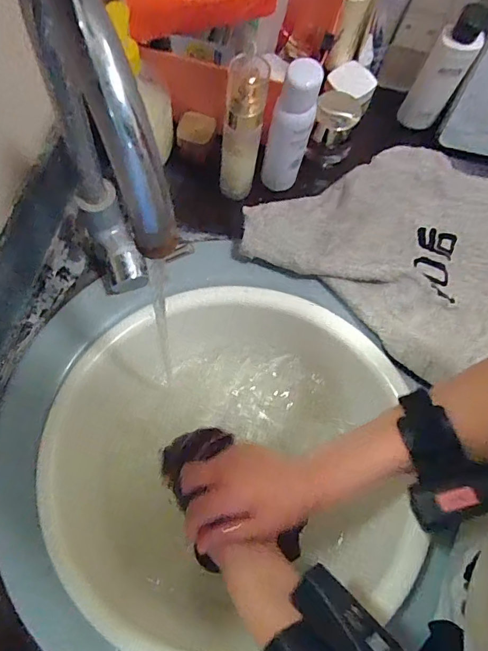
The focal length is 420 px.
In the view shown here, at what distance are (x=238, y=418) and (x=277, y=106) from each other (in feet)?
1.114

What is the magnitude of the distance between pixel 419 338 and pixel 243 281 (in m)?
0.203

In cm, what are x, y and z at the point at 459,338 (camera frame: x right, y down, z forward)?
(23.3, 2.2, 50.2)

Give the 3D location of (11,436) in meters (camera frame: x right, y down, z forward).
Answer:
(-0.253, 0.122, 0.414)

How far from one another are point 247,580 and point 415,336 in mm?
313

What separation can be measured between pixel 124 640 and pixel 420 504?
0.880 ft

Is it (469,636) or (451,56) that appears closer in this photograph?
(469,636)

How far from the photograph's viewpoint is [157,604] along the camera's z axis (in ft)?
1.237

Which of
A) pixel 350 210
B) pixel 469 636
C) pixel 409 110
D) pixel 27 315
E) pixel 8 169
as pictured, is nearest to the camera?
pixel 469 636

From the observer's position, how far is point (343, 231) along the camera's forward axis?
1.682 feet

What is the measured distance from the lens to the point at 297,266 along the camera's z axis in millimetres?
490

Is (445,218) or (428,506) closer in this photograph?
(428,506)

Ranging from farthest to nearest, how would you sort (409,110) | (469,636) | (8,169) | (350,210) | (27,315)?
1. (409,110)
2. (350,210)
3. (27,315)
4. (8,169)
5. (469,636)

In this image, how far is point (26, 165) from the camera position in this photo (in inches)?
16.87

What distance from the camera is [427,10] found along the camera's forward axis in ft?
1.914

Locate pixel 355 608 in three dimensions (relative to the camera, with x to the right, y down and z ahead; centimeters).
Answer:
(7.2, 19.1, 26.7)

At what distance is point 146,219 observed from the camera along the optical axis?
21.8cm

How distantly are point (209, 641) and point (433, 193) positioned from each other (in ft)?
1.819

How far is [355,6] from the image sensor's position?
0.542 metres

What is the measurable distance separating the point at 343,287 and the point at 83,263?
1.002ft

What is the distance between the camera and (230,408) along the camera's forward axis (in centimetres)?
51.8

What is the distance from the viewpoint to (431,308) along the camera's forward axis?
0.500 metres
